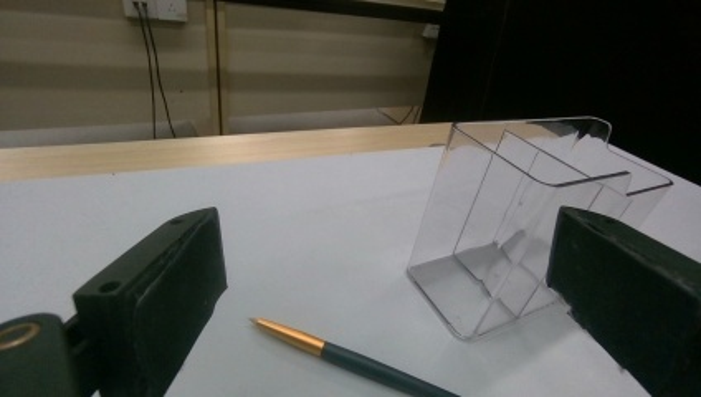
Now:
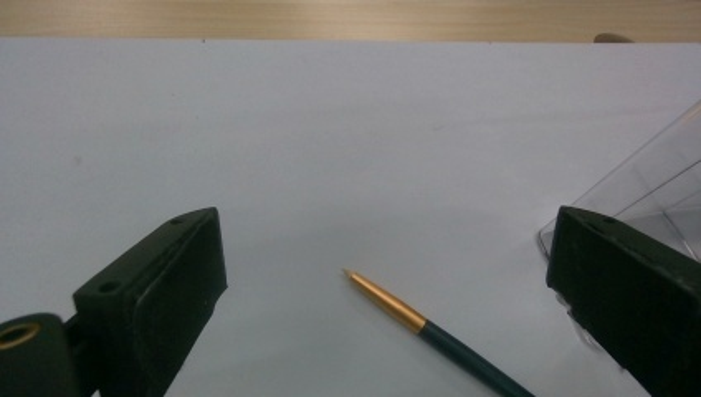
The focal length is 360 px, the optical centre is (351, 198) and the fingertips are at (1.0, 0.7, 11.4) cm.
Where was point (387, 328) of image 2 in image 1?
[293, 357]
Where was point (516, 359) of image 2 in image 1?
[406, 360]
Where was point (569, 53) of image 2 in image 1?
[411, 154]
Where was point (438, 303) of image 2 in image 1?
[335, 331]
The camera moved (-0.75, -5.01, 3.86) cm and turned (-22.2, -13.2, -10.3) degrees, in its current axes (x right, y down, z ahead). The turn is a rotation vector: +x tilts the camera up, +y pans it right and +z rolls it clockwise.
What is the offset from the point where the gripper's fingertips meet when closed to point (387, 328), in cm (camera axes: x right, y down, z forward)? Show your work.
Same point in image 1: (293, 357)
Lens distortion: small
With the camera's turn undone = (293, 357) rotated by (22.2, 13.2, 10.3) degrees = (365, 203)
Shift in y = 203 − 328 = -125 px
Pixels from centre = 203 − 198 = 5 px
Depth = (focal length × move down − pixels from centre × move ahead) / shift = (360 × (-5.01) − 5 × 3.86) / (-125) = (-1803.6 − 19.3) / (-125) = -1822.9 / (-125) = 14.6 cm
Right of the camera = (x − centre x) × depth / focal length = (387 − 351) × 14.6 / 360 = 1.5 cm
Down from the camera = (y − centre y) × depth / focal length = (328 − 198) × 14.6 / 360 = 5.3 cm
From the fingertips = (right, down, depth) − fingertips = (1.5, 5.3, 14.6) − (1.0, 0.7, 11.4) = (0.5, 4.6, 3.2) cm
Between the fingers? no
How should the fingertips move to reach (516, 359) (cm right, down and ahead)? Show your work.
Same point in image 1: (406, 360)
Lens distortion: small
With the camera's turn undone = (406, 360) rotated by (22.2, 13.2, 10.3) degrees = (469, 229)
Shift in y = 229 − 359 = -130 px
Pixels from centre = 229 − 198 = 31 px
Depth = (focal length × move down − pixels from centre × move ahead) / shift = (360 × (-5.01) − 31 × 3.86) / (-130) = (-1803.6 − 119.66) / (-130) = -1923.26 / (-130) = 14.8 cm
Right of the camera = (x − centre x) × depth / focal length = (516 − 351) × 14.8 / 360 = 6.8 cm
Down from the camera = (y − centre y) × depth / focal length = (359 − 198) × 14.8 / 360 = 6.6 cm
From the fingertips = (right, down, depth) − fingertips = (6.8, 6.6, 14.8) − (1.0, 0.7, 11.4) = (5.8, 5.9, 3.4) cm
Between the fingers? no
